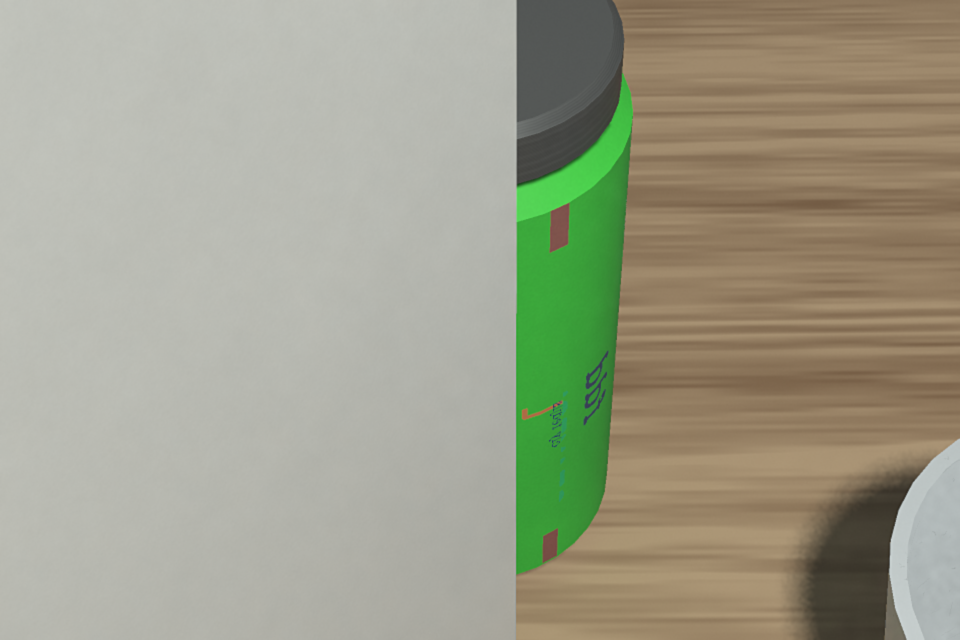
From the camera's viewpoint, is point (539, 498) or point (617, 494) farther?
point (617, 494)

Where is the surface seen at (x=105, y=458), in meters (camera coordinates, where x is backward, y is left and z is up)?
(-0.207, 0.046, -0.017)

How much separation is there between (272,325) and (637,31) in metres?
0.334

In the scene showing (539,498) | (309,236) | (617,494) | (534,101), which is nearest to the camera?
(309,236)

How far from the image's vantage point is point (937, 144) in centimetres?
49.9

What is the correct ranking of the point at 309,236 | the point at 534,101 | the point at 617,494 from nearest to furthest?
the point at 309,236, the point at 534,101, the point at 617,494

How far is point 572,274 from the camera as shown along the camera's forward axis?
12.83 inches

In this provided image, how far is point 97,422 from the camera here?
20.2 cm

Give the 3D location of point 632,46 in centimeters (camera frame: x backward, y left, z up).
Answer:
(-53.0, -4.8, 8.6)

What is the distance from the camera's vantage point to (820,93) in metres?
0.514

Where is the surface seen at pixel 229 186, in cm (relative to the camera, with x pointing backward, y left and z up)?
(-20.0, 3.0, 1.6)

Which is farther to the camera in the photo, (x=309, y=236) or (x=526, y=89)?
(x=526, y=89)

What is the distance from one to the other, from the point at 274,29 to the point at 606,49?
125mm

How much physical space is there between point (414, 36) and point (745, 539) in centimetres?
22.6

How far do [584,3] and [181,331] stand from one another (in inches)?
5.37

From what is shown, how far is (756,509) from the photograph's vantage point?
41.6cm

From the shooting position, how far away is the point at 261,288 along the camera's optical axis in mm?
216

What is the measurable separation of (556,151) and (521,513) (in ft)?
0.351

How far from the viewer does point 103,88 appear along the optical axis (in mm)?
174

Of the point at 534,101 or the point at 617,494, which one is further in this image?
the point at 617,494

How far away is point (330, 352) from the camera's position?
239 millimetres

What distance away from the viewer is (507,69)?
24.0 centimetres

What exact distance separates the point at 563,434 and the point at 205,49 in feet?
0.638
